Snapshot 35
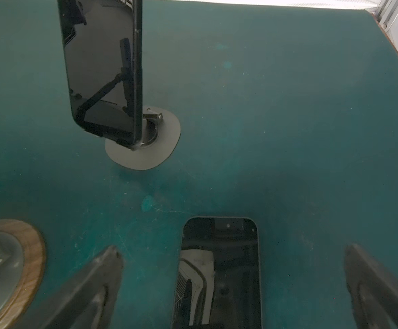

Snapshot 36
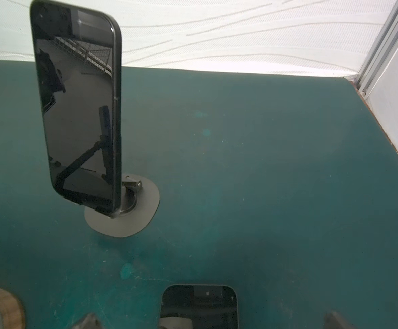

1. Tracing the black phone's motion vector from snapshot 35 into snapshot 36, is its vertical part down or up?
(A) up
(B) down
B
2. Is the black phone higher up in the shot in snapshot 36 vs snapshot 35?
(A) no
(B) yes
A
